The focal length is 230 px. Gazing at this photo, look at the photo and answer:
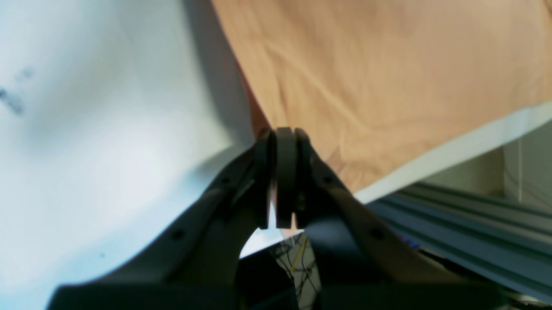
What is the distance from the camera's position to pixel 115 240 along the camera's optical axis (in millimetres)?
103

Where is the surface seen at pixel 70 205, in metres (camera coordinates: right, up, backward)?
(-0.087, -0.020, -0.095)

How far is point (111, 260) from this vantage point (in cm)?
10.3

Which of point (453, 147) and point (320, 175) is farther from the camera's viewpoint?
point (453, 147)

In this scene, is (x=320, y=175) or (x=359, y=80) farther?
(x=359, y=80)

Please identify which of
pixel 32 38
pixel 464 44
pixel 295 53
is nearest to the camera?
pixel 32 38

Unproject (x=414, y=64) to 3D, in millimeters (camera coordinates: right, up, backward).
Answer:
(89, 62, -155)

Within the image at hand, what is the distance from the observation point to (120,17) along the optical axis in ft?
0.306

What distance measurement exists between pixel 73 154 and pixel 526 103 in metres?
0.336

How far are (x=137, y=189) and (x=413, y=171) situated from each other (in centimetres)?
17.1

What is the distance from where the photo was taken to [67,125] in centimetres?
9.2

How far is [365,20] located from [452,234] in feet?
0.773

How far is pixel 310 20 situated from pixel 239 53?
0.142 feet

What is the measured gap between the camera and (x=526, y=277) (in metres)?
0.194

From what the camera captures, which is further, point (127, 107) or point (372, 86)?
point (372, 86)

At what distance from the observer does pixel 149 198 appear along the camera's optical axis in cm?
10.6

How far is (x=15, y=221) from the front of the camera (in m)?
0.090

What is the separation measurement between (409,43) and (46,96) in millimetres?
191

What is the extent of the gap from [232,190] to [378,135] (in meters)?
0.109

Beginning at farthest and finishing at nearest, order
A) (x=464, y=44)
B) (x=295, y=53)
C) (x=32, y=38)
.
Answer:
(x=464, y=44) → (x=295, y=53) → (x=32, y=38)

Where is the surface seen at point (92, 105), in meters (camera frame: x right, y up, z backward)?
(-0.076, 0.021, -0.094)

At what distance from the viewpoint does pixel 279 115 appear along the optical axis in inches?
4.86

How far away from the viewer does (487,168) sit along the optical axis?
46.05 inches
